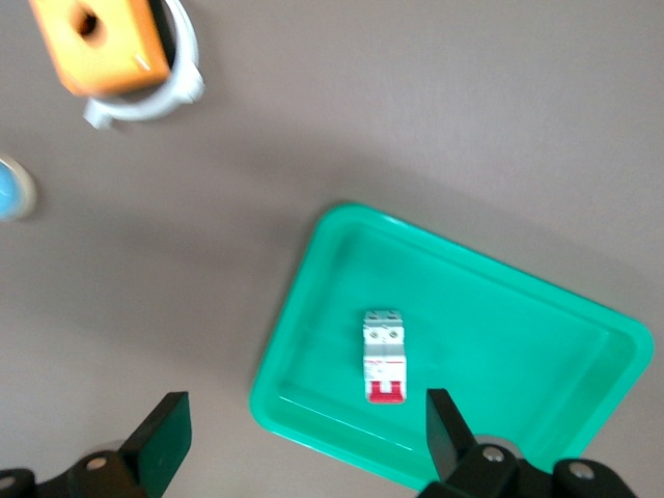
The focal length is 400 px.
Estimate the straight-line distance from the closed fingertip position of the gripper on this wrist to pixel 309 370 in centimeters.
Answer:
27.7

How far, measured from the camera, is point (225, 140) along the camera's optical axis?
37.2cm

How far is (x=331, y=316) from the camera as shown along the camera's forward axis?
1.352 feet

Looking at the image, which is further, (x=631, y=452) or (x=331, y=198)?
(x=631, y=452)

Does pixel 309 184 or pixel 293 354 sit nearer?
pixel 309 184

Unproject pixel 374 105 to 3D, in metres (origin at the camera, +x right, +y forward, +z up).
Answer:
(0.035, 0.352, 0.128)

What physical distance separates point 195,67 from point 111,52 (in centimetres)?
6.7

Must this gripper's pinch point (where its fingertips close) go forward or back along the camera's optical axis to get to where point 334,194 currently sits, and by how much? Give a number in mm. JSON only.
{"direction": "forward", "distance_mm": 214}

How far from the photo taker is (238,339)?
43.1 centimetres

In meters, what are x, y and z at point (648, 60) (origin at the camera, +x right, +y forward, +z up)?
(0.255, 0.323, 0.154)

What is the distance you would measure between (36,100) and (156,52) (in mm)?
157

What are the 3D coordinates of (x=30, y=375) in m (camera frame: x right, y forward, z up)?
(-0.358, 0.469, -0.147)

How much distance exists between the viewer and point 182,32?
0.34 m

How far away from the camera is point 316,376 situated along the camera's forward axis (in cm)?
43.3

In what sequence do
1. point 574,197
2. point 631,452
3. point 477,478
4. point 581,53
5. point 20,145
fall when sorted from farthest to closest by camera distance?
point 631,452 → point 20,145 → point 574,197 → point 581,53 → point 477,478

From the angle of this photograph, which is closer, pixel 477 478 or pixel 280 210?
pixel 477 478

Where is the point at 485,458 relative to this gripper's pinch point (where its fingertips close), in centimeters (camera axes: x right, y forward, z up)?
(5.0, -6.1, 0.6)

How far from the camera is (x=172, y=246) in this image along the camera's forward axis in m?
0.41

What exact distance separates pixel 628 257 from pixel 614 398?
5.33 inches

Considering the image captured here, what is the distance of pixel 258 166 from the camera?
376 millimetres

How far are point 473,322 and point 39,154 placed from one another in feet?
1.51

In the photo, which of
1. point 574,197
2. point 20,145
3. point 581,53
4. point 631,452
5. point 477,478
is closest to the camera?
point 477,478

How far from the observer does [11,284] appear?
1.432 ft

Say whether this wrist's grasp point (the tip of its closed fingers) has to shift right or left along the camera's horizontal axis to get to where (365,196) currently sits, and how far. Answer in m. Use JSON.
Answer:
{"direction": "right", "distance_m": 0.040}

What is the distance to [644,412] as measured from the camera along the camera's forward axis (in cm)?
41.1

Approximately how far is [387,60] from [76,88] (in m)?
0.25

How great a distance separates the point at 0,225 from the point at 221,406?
30.4cm
